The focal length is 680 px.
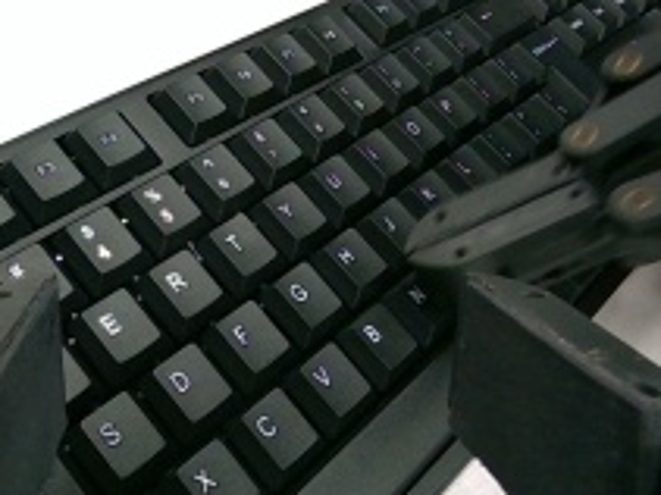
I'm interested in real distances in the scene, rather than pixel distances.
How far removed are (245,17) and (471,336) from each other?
17.9cm

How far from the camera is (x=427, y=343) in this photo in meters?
0.176

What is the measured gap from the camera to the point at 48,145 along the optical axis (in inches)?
6.06

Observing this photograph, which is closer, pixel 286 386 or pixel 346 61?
pixel 286 386

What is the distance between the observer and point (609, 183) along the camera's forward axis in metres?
0.169

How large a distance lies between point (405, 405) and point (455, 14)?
157mm

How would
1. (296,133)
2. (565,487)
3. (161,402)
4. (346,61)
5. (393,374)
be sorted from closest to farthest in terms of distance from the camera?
(565,487)
(161,402)
(393,374)
(296,133)
(346,61)

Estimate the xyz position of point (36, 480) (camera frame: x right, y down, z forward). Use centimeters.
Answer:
(-3.9, 3.1, 8.4)

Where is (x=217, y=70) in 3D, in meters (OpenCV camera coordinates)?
(-0.032, -0.050, 0.190)

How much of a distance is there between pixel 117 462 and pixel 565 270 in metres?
0.116

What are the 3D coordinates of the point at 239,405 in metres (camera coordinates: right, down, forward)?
(-0.020, 0.035, 0.148)

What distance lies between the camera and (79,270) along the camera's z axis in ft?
0.476

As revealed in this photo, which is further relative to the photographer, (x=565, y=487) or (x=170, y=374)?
(x=170, y=374)

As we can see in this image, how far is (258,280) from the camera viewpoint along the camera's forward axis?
16.5 centimetres

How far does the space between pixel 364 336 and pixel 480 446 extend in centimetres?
6.9

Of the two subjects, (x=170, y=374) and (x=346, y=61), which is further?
(x=346, y=61)

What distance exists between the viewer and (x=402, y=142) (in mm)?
208

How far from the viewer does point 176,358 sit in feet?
0.469

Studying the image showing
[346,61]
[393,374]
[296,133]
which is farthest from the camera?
[346,61]

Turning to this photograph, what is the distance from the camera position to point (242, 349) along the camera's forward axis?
0.151 metres

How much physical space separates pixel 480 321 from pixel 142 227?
0.089 m

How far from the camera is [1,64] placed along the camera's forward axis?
18.8 cm

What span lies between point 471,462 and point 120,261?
0.097 metres
